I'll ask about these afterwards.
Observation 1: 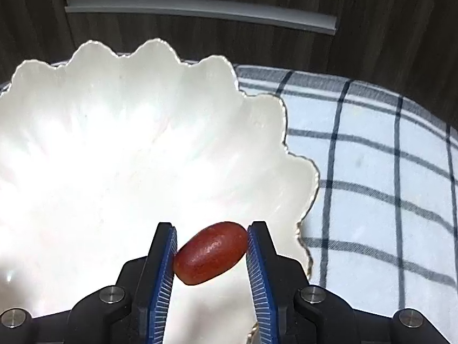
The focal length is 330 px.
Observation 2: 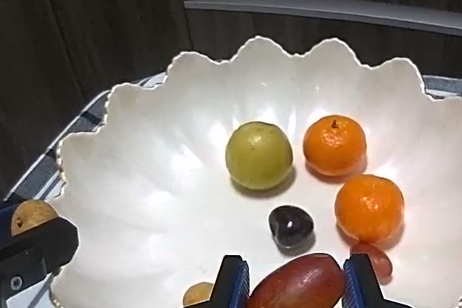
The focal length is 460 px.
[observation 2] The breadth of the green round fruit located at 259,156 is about 1.8 inches.
